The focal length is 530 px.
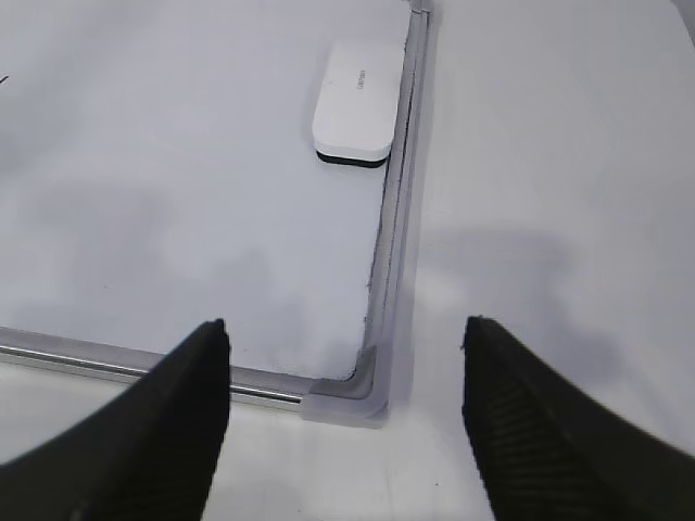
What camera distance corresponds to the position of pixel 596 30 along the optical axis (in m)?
0.527

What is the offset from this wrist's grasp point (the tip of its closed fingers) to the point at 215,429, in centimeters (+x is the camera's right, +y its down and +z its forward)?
(-2.6, 1.3, -1.3)

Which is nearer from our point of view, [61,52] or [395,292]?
[395,292]

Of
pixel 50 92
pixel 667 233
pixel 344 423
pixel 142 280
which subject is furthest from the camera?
pixel 50 92

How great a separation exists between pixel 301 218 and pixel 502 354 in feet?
0.917

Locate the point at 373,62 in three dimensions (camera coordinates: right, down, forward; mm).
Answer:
(19, -147, 442)

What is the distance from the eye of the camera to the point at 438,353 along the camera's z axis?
319 millimetres

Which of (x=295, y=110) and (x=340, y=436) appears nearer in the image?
(x=340, y=436)

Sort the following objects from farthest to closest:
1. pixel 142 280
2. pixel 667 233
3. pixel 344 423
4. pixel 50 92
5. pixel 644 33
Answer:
pixel 644 33, pixel 50 92, pixel 667 233, pixel 142 280, pixel 344 423

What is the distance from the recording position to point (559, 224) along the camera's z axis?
1.255ft

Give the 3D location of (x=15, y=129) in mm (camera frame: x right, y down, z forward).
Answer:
(-254, -84, 408)

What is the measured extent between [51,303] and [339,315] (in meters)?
0.173

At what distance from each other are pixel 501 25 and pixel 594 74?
0.103 meters

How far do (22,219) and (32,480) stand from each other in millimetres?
347

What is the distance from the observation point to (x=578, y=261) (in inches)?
14.33

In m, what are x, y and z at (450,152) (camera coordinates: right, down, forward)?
(0.079, -0.069, 0.420)

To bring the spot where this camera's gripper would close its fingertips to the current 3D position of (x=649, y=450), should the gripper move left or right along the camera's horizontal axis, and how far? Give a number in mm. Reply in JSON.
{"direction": "right", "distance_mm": 41}

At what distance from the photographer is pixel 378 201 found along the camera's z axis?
1.246ft

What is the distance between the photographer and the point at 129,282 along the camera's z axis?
0.334 metres

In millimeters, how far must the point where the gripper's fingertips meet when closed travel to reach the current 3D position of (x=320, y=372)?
187

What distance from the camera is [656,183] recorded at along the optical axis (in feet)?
1.345

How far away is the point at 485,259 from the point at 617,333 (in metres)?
0.091

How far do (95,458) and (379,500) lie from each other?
23.2 centimetres

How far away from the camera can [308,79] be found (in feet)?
1.510

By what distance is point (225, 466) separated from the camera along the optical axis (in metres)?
0.278

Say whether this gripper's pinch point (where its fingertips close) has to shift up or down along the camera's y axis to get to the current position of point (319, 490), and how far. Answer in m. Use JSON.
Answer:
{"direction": "down", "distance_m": 0.102}

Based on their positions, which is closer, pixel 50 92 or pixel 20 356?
pixel 20 356
